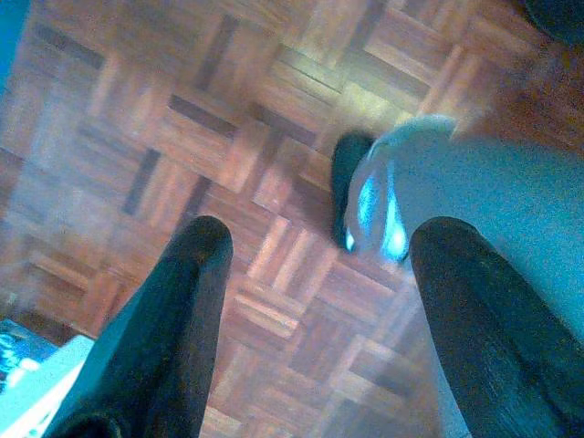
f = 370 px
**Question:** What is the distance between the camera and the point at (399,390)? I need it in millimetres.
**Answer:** roughly 685 mm

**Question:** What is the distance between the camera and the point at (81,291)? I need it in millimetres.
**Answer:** roughly 693 mm

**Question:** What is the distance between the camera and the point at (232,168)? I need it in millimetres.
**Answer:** roughly 624 mm

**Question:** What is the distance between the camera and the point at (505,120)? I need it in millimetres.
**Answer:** roughly 587 mm

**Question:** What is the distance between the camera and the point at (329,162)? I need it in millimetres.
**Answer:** roughly 611 mm

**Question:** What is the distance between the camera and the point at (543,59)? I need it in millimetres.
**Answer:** roughly 570 mm

